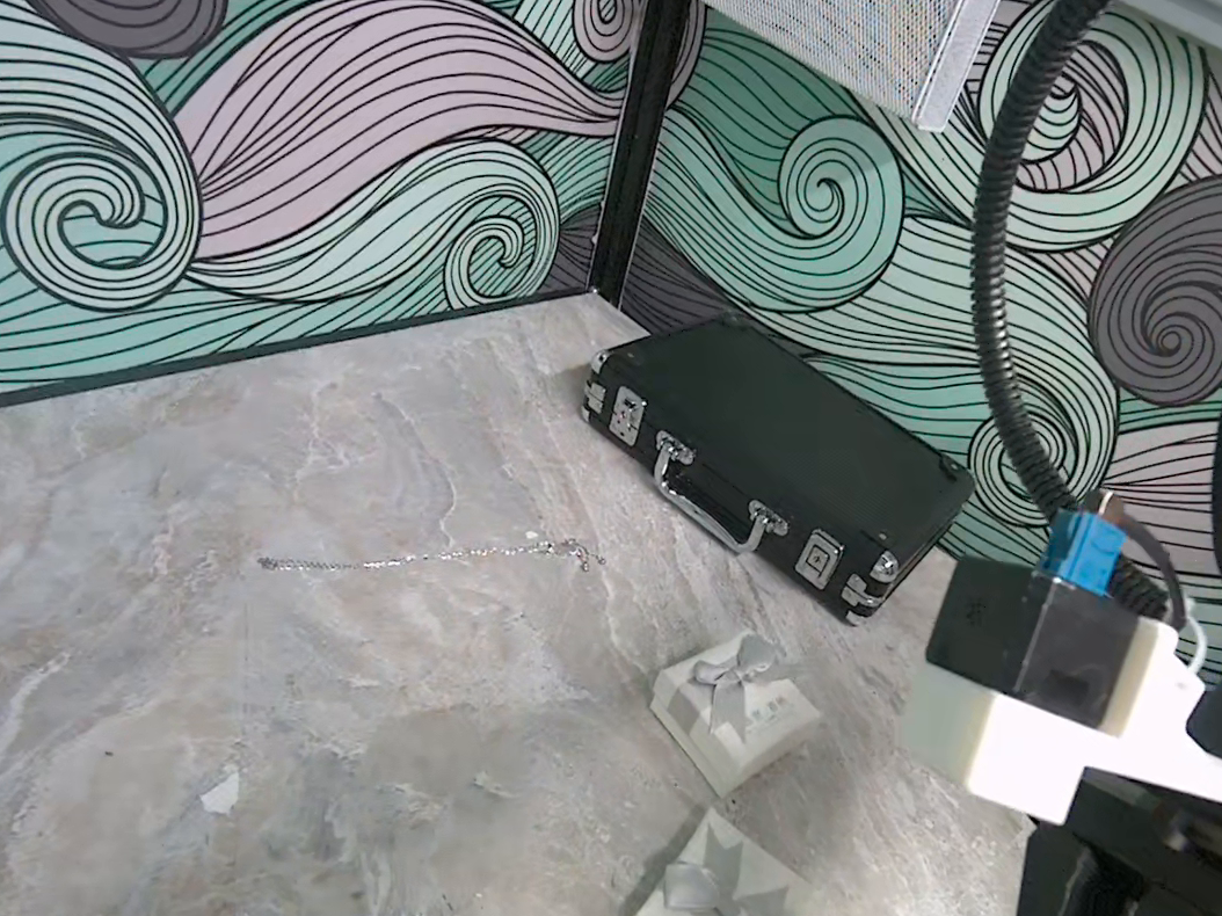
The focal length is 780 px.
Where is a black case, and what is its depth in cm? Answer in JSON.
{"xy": [816, 486], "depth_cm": 59.7}
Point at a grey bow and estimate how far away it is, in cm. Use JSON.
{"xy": [755, 664], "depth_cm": 47.1}
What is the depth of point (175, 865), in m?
0.338
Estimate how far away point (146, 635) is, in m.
0.406
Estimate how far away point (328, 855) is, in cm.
36.1
